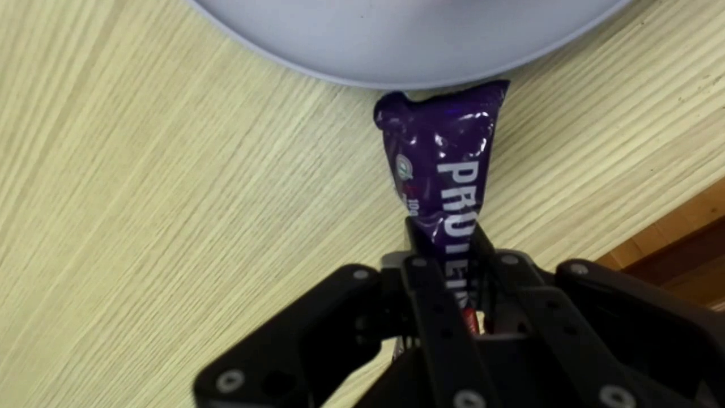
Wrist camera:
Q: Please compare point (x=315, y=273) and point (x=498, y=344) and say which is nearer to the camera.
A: point (x=498, y=344)
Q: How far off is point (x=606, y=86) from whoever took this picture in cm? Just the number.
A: 19.2
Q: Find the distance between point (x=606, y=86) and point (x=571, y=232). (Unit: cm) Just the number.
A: 7.9
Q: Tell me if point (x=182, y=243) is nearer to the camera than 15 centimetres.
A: no
